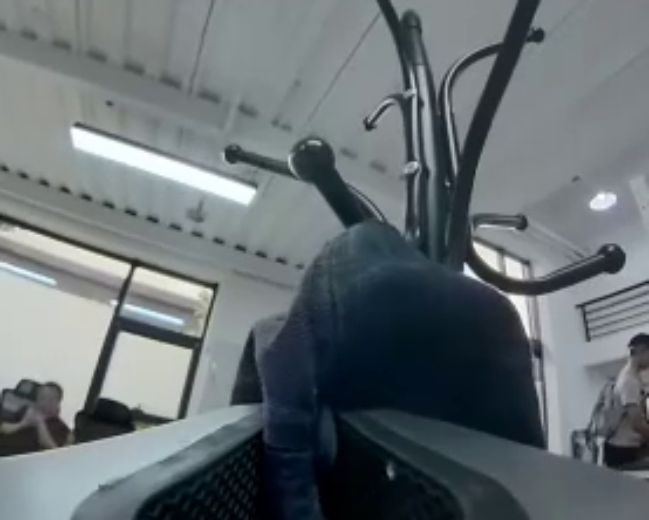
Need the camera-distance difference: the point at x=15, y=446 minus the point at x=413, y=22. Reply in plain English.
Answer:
The camera's distance to the point at x=15, y=446 is greater than its distance to the point at x=413, y=22 by 5.1 ft.
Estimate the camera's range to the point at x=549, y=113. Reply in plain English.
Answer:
From the viewpoint of this photo, the point at x=549, y=113 is 5.6 ft away.
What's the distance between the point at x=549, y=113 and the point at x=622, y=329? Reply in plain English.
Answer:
Measured in 3D, the distance from the point at x=549, y=113 to the point at x=622, y=329 is 16.7 ft.
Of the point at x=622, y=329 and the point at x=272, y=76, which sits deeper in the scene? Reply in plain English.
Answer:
Looking at the point at x=622, y=329 and the point at x=272, y=76, the one further back is the point at x=622, y=329.
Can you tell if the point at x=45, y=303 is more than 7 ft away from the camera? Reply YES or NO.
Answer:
YES
